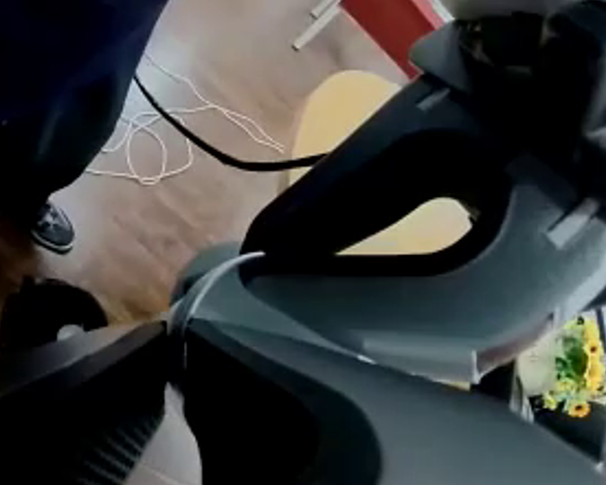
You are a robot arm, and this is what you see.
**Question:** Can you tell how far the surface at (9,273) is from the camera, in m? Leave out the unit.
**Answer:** 0.64

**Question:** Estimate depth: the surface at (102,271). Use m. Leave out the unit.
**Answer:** 0.83

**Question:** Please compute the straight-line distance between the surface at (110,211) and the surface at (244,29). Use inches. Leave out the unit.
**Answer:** 56

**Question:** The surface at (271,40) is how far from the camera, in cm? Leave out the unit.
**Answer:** 181

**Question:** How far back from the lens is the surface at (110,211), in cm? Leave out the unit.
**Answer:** 88

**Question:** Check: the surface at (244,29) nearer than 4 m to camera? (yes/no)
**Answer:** yes

